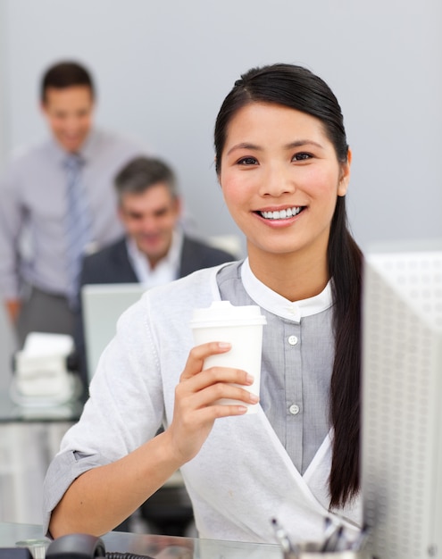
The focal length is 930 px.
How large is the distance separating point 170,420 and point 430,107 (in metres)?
2.98

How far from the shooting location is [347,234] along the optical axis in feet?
4.73

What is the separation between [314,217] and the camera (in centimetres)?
134

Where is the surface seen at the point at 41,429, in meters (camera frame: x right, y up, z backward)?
(-0.50, -0.42, -2.62)

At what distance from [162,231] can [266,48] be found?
120cm

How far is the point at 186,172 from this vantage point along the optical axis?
4605 mm

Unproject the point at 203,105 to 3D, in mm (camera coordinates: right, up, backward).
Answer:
(-86, 832, -4480)

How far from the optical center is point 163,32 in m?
4.51

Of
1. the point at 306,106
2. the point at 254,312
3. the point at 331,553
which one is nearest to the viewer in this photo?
the point at 331,553

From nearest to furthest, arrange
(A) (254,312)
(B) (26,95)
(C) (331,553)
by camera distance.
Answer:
(C) (331,553) → (A) (254,312) → (B) (26,95)

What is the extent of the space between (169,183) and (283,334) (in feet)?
7.06

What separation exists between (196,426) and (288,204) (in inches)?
14.4

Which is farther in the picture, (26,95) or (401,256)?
(26,95)

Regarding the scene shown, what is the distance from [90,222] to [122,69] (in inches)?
33.1

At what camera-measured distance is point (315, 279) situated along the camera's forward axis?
56.2 inches

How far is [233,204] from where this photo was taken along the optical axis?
4.43 feet

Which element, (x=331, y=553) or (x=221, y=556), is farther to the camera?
(x=221, y=556)

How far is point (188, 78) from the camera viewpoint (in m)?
4.48

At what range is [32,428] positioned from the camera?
262 centimetres

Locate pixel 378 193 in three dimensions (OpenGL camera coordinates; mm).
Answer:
(692, 379, -4117)

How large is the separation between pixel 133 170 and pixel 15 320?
56.3 inches

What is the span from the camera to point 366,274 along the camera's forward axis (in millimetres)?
933
